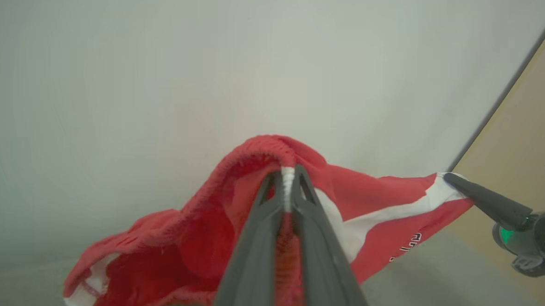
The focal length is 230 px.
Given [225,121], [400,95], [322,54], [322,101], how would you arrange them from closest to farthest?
[225,121] → [322,54] → [322,101] → [400,95]

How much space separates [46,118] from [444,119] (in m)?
1.020

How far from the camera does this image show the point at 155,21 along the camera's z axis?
0.869 feet

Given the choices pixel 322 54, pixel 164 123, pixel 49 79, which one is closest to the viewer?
pixel 49 79

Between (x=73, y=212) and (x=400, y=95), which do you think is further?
(x=400, y=95)

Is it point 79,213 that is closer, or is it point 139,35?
point 139,35

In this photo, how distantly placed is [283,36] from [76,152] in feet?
1.059

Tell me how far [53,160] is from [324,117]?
1.441 feet

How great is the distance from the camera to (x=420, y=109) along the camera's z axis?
0.680 meters

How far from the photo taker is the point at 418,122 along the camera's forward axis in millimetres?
710

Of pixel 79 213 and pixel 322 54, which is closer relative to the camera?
pixel 79 213

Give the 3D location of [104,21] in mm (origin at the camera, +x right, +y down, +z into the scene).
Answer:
(-176, -138, 242)

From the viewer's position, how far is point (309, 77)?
416mm

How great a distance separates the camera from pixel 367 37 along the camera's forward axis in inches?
17.71

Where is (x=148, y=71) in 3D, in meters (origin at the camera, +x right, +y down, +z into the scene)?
(-0.150, -0.099, 0.282)

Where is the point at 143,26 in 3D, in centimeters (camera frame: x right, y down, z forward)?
(-14.4, -14.3, 26.1)

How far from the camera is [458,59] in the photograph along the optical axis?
2.187 ft

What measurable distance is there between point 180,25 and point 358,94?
0.383 meters

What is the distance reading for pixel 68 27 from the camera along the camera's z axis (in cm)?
22.8

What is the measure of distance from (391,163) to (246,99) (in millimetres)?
581

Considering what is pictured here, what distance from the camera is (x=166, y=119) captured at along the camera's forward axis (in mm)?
317

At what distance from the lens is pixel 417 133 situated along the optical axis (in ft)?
2.414

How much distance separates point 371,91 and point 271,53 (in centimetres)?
29.2
